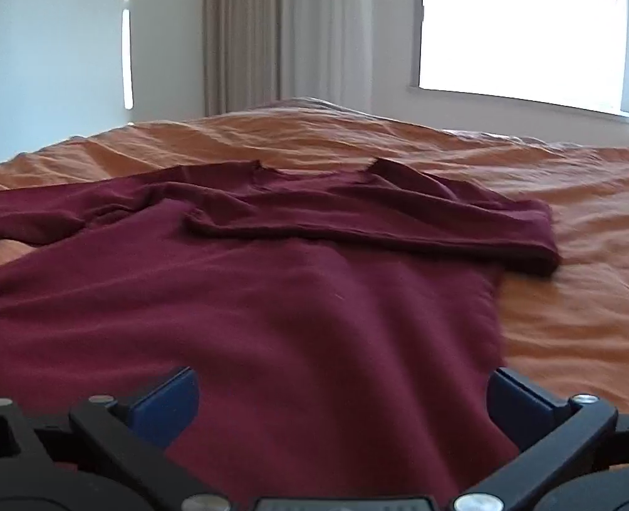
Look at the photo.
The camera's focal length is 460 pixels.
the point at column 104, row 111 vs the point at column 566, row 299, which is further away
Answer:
the point at column 104, row 111
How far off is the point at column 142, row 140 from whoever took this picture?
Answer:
~0.74 metres
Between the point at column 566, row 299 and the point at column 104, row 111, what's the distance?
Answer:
~2.29 metres
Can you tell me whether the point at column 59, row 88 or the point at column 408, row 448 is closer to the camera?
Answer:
the point at column 408, row 448
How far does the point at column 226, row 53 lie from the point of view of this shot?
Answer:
~2.76 metres
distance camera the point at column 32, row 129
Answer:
~1.68 metres
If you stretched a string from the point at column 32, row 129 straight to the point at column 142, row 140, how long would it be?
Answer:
~1.36 metres
